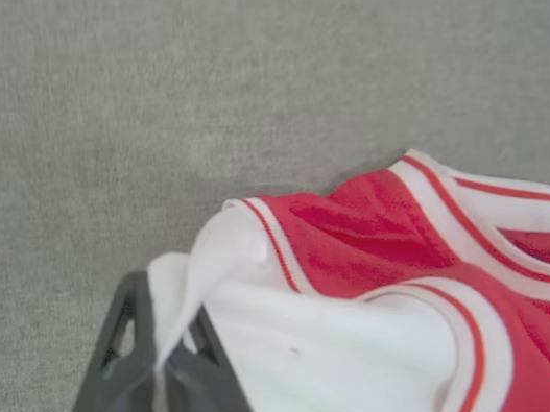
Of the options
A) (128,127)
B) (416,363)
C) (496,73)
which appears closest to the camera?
(416,363)

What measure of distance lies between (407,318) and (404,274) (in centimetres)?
4.1

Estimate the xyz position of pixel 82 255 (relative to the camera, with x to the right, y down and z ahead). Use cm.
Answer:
(-7.2, 1.9, 18.5)

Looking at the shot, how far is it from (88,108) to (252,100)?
6.7 centimetres

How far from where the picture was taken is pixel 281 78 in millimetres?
218

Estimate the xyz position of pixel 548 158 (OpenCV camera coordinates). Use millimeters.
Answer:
(118, -21, 253)

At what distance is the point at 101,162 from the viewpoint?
19.0 cm

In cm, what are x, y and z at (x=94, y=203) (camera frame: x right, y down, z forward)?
(-6.9, -0.1, 18.8)

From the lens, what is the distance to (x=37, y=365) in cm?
17.6

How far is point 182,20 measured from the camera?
8.17 inches

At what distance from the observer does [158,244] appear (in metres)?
0.194

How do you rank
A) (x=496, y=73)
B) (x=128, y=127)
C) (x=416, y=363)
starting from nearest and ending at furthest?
(x=416, y=363), (x=128, y=127), (x=496, y=73)

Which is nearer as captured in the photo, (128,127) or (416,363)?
(416,363)

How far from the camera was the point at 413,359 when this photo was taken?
155 mm

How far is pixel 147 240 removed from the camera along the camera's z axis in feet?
0.633

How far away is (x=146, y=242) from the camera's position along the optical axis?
19.3cm

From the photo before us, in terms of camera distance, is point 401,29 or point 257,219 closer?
point 257,219

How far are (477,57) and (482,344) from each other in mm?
138

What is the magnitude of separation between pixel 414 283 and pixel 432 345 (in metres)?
0.025

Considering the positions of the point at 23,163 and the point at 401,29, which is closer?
the point at 23,163

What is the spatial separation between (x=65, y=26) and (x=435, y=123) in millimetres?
161

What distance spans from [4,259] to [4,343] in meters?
0.032

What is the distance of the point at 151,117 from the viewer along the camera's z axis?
198mm
